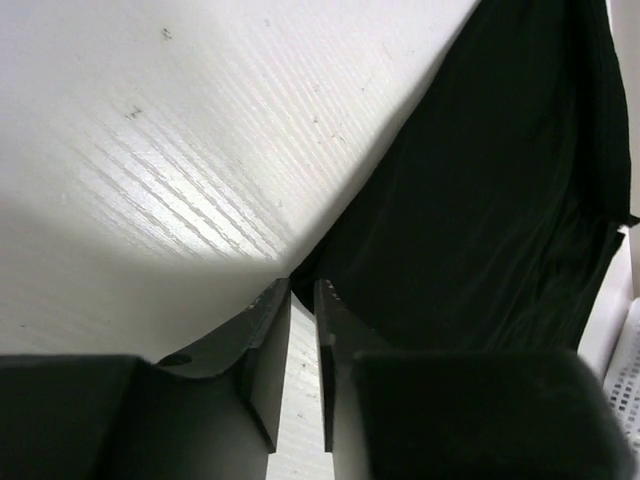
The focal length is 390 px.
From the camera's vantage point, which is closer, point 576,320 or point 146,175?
point 146,175

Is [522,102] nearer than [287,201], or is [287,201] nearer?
[287,201]

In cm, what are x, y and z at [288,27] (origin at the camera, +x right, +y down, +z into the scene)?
(-0.8, -7.6, 13.6)

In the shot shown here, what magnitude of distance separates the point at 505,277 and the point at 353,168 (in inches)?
7.32

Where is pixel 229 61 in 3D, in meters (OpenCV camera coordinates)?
(-0.027, -0.059, 0.124)

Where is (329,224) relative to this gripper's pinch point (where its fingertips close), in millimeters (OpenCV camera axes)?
(12, -25, 15)

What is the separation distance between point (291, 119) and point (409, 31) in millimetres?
80

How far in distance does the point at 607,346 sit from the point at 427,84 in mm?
610

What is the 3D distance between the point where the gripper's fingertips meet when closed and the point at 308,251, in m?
0.018

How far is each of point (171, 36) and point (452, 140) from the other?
160 millimetres

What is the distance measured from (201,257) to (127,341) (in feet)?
0.111

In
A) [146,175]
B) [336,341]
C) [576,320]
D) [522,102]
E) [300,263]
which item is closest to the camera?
[336,341]

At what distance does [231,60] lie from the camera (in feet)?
0.407

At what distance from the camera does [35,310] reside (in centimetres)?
10.1

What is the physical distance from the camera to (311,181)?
0.155m

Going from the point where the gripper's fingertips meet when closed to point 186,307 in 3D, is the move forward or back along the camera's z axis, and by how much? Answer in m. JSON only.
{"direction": "back", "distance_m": 0.020}

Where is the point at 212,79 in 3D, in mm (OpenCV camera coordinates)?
(-31, -52, 121)

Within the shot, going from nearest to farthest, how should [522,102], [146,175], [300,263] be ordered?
[146,175], [300,263], [522,102]

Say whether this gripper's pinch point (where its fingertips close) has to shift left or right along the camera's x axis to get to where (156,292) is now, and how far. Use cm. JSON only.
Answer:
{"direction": "left", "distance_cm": 4.4}

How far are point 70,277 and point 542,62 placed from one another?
12.48 inches

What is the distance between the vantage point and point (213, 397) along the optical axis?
0.048m

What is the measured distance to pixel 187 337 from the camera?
0.430 ft

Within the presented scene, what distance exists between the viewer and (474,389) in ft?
0.103

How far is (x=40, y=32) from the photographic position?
0.092 meters

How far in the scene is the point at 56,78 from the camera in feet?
0.314

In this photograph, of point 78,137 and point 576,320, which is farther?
point 576,320

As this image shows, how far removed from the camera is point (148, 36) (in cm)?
10.7
